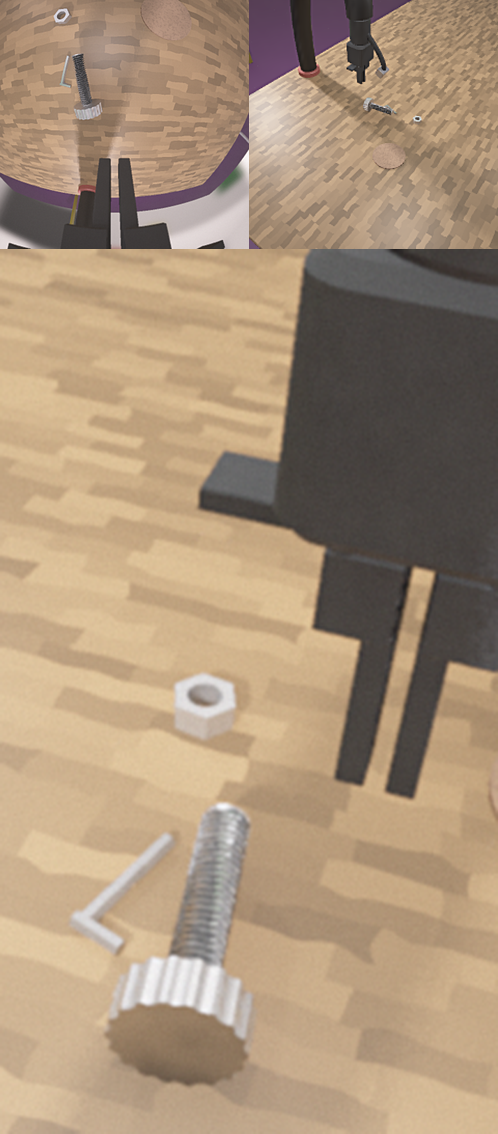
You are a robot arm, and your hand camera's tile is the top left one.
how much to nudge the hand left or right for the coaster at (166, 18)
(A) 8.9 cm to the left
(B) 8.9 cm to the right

B

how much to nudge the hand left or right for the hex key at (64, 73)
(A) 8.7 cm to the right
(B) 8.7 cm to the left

B

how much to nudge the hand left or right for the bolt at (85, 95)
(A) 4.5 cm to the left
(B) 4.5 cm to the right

A

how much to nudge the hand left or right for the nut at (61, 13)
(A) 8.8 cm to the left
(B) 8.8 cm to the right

A

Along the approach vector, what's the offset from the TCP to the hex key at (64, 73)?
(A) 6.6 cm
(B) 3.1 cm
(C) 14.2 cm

C

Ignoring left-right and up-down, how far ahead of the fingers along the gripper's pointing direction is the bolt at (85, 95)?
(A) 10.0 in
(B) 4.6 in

B

